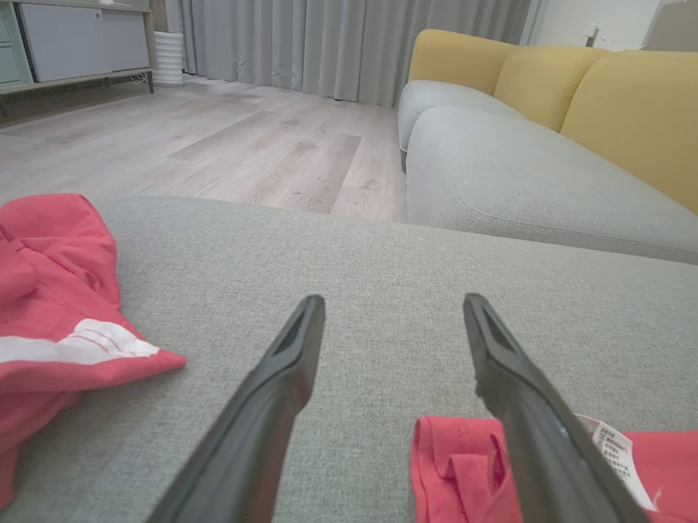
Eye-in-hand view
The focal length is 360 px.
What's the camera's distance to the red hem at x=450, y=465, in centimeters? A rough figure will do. 14 centimeters.
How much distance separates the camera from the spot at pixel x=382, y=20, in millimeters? 3128 millimeters.
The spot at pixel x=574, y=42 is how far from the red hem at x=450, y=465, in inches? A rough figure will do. 106 inches.
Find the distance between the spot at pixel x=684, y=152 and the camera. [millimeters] 756 millimeters.
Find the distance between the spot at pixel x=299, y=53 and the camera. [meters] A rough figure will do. 3.35 meters.
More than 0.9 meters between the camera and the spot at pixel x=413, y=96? Yes.
